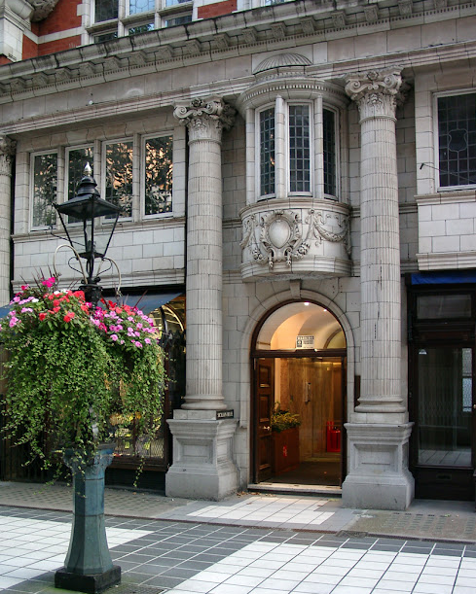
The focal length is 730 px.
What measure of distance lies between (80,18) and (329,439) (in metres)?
12.7

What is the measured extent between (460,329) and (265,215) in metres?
4.23

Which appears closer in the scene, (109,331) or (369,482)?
(109,331)

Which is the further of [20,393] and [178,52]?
[178,52]

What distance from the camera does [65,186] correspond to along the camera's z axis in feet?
56.3

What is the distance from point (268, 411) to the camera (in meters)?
15.7

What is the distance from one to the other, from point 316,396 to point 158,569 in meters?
11.7

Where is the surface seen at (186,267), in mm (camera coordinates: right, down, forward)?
(-1082, -613, 15264)

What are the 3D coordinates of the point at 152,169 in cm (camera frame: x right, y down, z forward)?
(-192, -286, 1628)

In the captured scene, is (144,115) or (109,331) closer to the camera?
(109,331)

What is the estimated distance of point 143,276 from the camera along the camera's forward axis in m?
15.8

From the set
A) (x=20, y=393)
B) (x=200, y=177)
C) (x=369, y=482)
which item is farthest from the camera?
(x=200, y=177)

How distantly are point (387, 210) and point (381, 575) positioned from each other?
690 centimetres

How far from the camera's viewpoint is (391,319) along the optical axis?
1319 cm

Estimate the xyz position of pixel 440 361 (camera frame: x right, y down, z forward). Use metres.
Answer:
(3.80, 1.20, 13.69)

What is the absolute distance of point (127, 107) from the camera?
52.1 ft

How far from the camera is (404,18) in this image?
13.5m

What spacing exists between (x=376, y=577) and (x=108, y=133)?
11679 mm

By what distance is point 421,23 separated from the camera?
13.4 m

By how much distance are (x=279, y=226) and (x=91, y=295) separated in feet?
19.5

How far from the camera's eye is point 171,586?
8140 mm

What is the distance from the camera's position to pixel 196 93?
15126 millimetres

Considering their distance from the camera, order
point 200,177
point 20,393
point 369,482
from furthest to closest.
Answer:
point 200,177 → point 369,482 → point 20,393
